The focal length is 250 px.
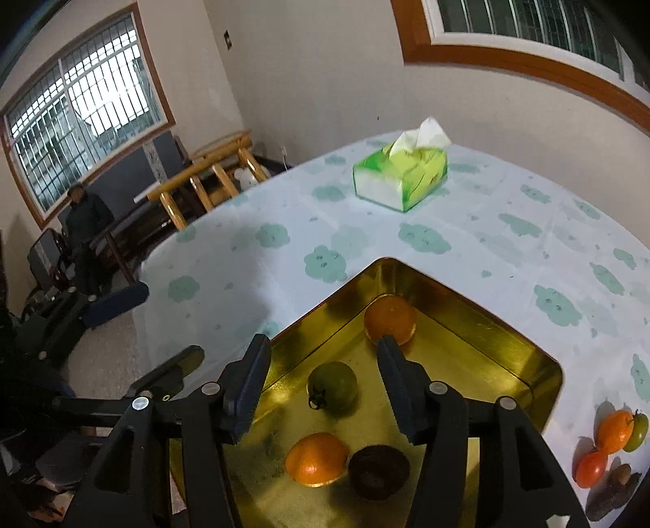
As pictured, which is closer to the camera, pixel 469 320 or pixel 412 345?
pixel 469 320

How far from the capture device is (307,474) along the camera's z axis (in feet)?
0.383

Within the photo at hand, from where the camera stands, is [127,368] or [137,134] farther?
[137,134]

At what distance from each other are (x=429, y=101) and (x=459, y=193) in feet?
1.866

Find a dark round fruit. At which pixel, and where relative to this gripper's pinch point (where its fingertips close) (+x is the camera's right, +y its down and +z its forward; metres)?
(378,471), offset (0.031, 0.078, -0.018)

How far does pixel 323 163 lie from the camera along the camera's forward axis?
498 millimetres

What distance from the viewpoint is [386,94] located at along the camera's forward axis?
75.5 centimetres

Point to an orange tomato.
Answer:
[616,431]

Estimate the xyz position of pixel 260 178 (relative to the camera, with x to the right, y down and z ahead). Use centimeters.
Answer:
(-21.6, -33.6, 79.7)

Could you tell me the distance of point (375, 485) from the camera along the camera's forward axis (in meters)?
0.108

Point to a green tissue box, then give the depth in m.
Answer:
(400,175), 0.296 m

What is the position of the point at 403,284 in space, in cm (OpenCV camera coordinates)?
(6.6, 0.7, 20.1)

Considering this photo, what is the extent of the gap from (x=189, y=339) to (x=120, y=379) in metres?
1.283

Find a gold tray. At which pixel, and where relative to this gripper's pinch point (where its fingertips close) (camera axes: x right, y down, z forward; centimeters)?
(464, 323), offset (10.6, -0.1, 3.6)

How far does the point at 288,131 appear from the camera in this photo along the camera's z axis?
5.126ft

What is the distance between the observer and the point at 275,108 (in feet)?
4.936

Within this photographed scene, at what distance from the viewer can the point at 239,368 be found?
0.290ft

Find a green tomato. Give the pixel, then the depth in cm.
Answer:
(333,388), 15.0 cm

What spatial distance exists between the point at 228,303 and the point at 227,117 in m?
2.648

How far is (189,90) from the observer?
171.8cm

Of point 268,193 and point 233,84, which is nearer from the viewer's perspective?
point 268,193
